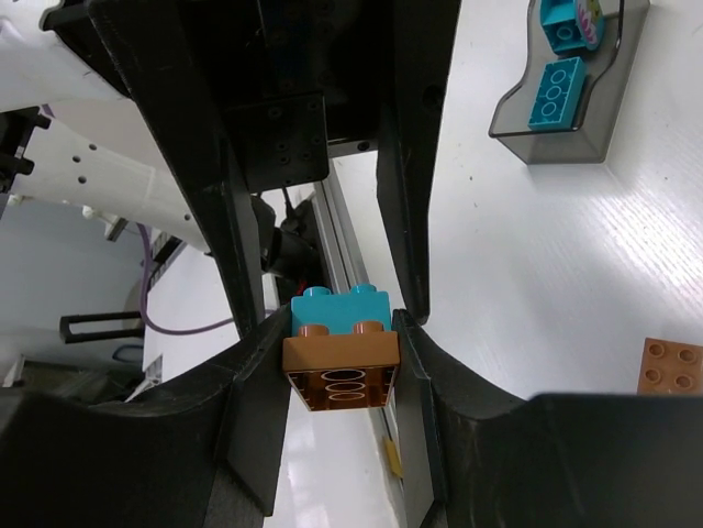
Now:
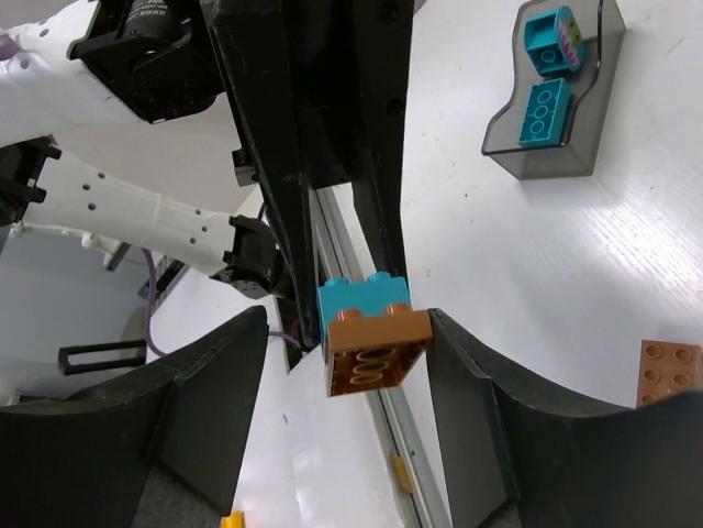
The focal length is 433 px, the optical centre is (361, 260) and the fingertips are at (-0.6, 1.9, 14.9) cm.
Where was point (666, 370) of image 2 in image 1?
[668, 370]
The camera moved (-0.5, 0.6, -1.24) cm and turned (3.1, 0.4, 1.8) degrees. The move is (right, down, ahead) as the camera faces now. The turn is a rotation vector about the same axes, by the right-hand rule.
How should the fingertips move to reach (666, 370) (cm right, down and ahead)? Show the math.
Same point in image 1: (668, 370)
Lens distortion: small
Corrected for the turn = (668, 370) rotated by (-3.1, -0.4, -1.8) degrees = (672, 385)
Shift in y = 385 - 370 = 15 px
Pixels from centre = 385 - 260 = 125 px
Depth = (focal length * move down - pixels from centre * move ahead) / shift = (433 * 0.6 - 125 * (-1.24)) / 15 = (259.8 - (-155)) / 15 = 414.8 / 15 = 27.7 cm
Right of the camera ~ 19.8 cm
Down from the camera ~ 7.1 cm
From the fingertips = (right, down, depth) - fingertips = (19.8, 7.1, 27.7) - (-0.6, 1.9, 14.9) = (20.4, 5.2, 12.8) cm
Would closing now pinch that exact spot? no
